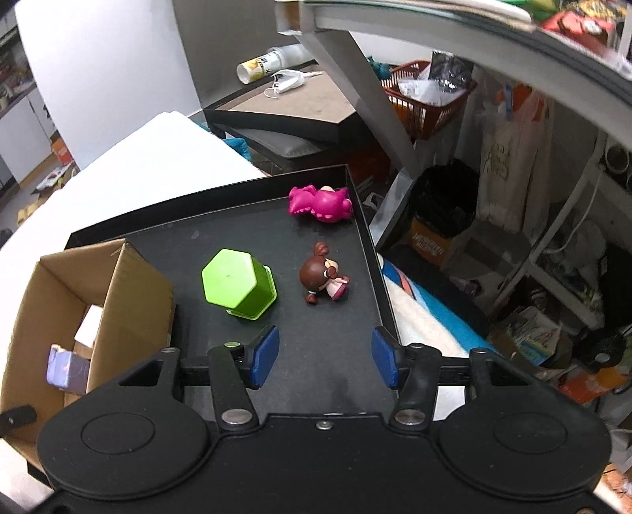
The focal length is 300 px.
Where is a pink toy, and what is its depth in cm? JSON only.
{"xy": [330, 206], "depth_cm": 28.9}
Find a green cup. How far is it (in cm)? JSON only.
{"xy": [236, 282], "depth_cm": 22.3}
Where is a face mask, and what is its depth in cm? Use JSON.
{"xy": [286, 79], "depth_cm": 63.1}
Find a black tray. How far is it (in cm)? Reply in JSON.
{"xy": [323, 370], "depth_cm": 23.2}
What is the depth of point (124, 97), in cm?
106.8
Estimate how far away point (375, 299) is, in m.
0.26
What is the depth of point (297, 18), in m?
0.21
